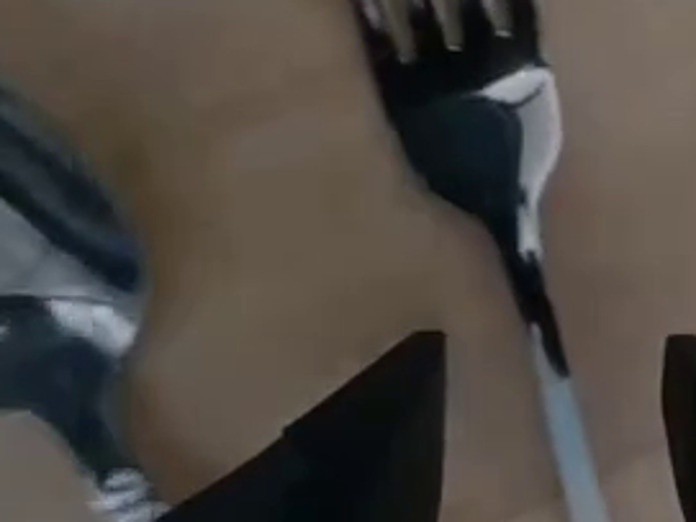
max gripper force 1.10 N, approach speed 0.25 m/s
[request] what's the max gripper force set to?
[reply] 1.10 N
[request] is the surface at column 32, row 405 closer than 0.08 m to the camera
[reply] no
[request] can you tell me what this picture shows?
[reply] a shiny metal fork and part of a spoon lie on a plain brownish surface, with dark gripper fingers poking in at the bottom and right.
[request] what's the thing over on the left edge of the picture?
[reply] it's a shiny metal spoon, partly cut off by the edge.
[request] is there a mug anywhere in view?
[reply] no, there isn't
